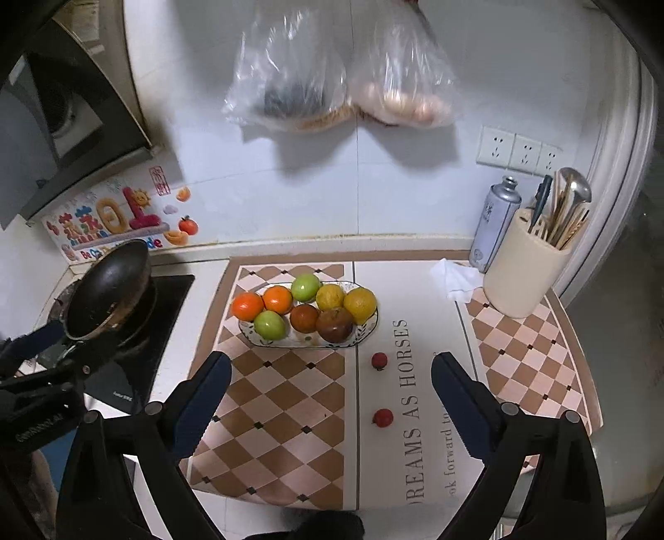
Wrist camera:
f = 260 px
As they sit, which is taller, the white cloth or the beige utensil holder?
the beige utensil holder
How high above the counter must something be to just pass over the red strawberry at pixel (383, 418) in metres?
0.021 m
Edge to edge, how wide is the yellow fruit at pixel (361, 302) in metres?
0.053 m
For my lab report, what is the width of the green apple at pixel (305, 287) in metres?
0.050 m
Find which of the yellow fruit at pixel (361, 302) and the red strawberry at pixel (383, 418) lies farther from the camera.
the yellow fruit
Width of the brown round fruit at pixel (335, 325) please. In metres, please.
0.063 m
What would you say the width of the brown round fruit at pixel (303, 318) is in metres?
0.050 m
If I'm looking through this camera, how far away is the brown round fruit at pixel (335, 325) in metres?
0.429 m
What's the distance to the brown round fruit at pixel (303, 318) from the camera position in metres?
0.451 m
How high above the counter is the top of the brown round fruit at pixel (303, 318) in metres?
0.058 m
